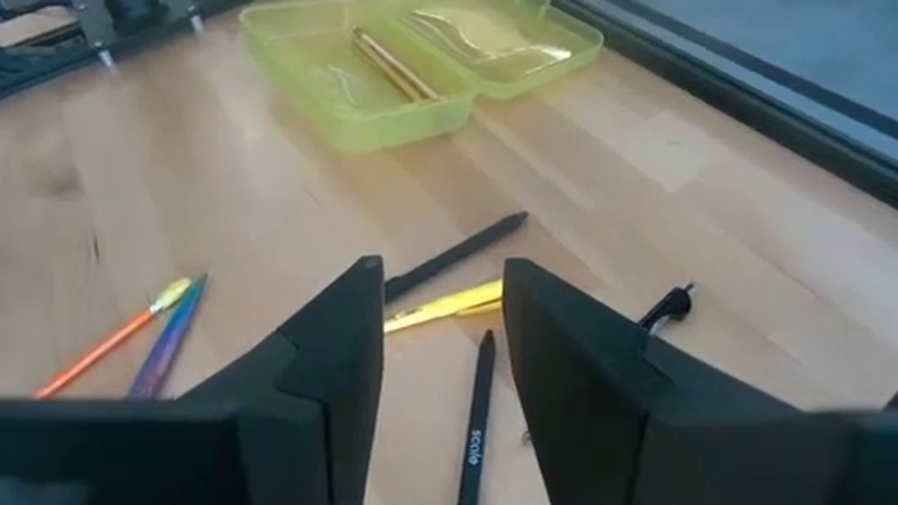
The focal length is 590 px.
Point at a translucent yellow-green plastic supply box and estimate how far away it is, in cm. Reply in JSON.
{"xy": [480, 35], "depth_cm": 59.5}
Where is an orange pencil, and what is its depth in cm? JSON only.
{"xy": [167, 299], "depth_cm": 40.5}
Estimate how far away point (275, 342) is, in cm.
7.3
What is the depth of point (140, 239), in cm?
45.5
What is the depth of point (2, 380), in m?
0.382
